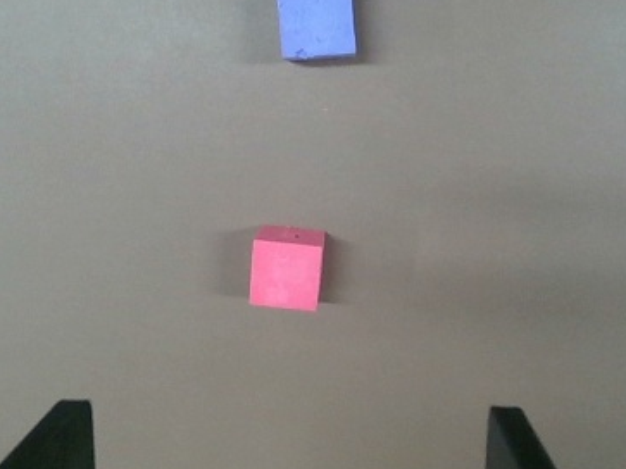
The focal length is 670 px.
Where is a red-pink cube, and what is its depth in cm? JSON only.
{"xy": [287, 254], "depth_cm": 58.0}
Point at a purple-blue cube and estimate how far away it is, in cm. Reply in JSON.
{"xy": [314, 11], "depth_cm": 54.9}
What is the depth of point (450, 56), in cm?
60.8
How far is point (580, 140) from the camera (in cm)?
61.6
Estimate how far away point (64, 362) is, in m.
0.664
